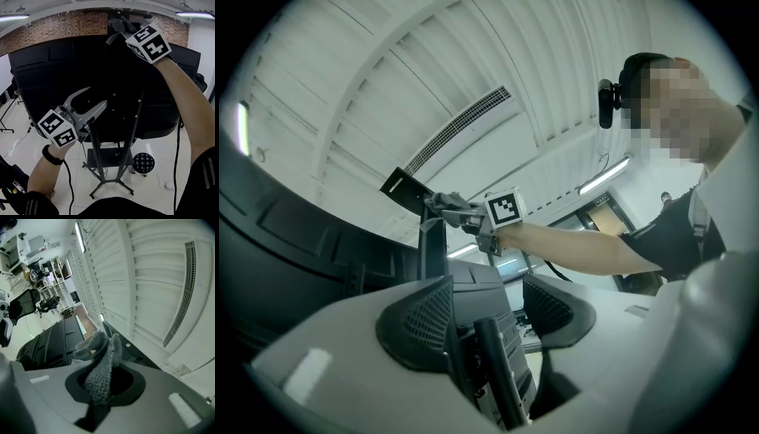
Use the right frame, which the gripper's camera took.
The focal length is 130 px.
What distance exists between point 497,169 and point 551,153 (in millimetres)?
770

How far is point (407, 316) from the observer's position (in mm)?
41

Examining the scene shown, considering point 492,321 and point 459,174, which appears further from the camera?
point 459,174

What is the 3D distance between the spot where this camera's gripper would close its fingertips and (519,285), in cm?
329.3

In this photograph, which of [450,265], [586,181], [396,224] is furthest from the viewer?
[586,181]

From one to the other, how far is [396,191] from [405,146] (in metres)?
1.19

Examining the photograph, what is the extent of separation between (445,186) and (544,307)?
1.40 m

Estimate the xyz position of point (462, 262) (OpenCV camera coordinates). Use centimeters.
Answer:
(-10.8, 19.6, 50.5)

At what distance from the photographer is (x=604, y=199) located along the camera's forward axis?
238.1cm

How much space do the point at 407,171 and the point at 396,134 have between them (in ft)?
1.33

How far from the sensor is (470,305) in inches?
14.41

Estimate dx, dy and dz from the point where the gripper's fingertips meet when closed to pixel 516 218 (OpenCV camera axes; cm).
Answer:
(4.7, -4.7, 13.9)

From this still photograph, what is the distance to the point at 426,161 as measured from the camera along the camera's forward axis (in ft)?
3.36

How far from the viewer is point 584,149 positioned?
1.69 metres

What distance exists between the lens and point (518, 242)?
0.27 metres

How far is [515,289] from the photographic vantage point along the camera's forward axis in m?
2.86

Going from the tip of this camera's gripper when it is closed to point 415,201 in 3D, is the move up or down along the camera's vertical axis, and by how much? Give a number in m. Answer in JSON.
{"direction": "up", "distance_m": 0.094}

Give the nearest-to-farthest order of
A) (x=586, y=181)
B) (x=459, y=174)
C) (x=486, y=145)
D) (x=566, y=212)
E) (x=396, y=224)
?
(x=486, y=145) < (x=459, y=174) < (x=396, y=224) < (x=586, y=181) < (x=566, y=212)

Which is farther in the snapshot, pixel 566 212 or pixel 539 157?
pixel 566 212

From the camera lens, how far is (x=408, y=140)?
1069mm

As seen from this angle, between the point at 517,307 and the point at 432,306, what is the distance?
3477mm

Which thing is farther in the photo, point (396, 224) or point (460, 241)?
point (460, 241)

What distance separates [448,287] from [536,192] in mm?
2514

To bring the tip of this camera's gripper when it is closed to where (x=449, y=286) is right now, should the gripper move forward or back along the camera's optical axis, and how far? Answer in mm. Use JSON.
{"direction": "back", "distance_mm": 26}

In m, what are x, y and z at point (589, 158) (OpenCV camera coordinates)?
(1.850, -1.029, 1.887)

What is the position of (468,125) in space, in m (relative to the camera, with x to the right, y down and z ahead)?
(-0.158, -0.704, 0.878)

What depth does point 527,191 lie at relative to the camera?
2249mm
